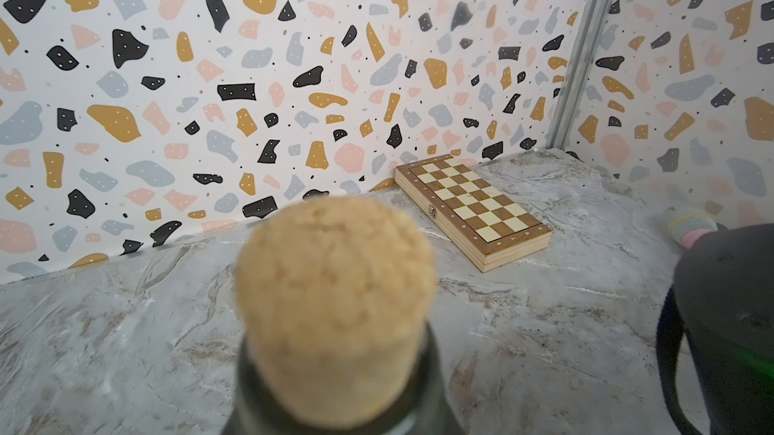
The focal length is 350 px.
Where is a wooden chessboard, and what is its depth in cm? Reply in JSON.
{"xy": [496, 232], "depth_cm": 50.8}
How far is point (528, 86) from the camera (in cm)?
72.0
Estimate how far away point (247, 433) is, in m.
0.060
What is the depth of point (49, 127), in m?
0.439
